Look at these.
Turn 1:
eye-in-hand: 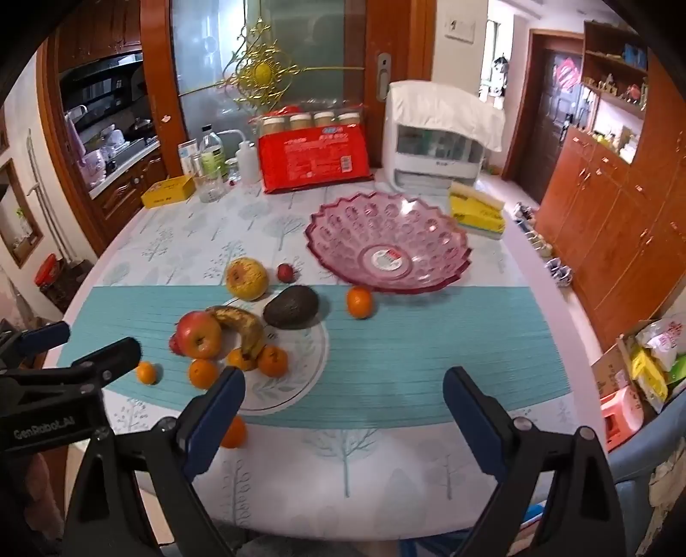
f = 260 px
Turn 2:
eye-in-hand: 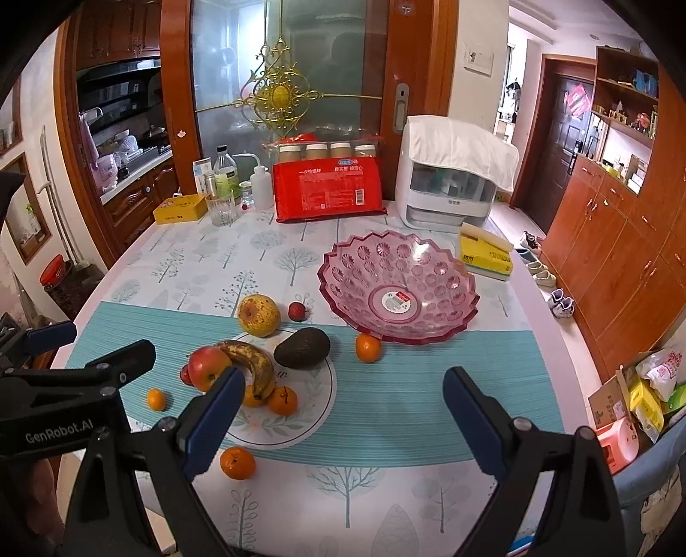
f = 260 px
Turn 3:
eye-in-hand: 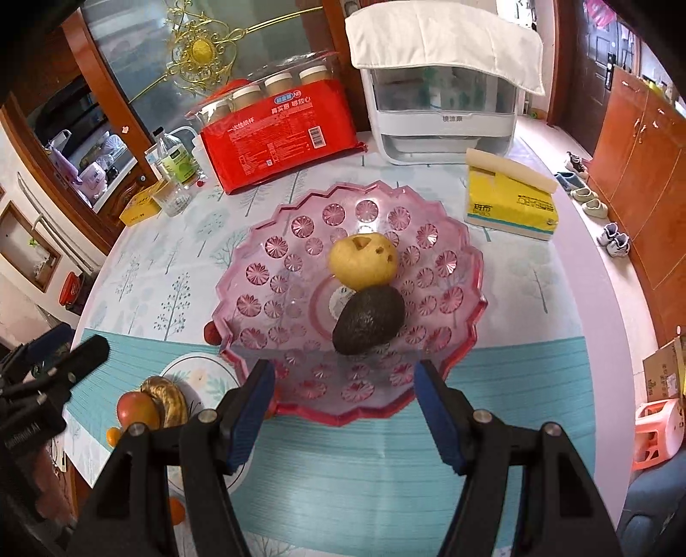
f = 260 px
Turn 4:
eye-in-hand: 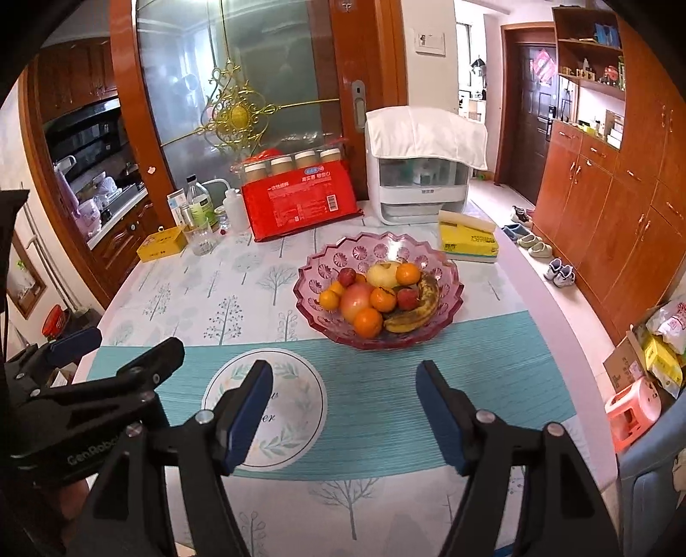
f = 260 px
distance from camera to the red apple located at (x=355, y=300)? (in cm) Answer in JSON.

{"result_cm": 40.7}

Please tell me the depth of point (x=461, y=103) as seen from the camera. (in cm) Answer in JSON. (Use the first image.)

{"result_cm": 45.0}

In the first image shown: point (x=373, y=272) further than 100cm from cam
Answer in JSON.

{"result": false}

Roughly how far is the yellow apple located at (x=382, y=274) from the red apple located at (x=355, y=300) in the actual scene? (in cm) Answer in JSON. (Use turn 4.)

{"result_cm": 7.6}

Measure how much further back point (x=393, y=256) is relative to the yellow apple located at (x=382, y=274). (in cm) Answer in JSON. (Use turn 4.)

{"result_cm": 6.8}

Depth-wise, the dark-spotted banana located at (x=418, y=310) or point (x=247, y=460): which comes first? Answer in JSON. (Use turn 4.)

{"result": "point (x=247, y=460)"}

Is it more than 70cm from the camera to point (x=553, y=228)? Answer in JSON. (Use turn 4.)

{"result": true}

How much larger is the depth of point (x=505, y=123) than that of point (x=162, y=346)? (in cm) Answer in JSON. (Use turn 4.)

{"result_cm": 201.0}

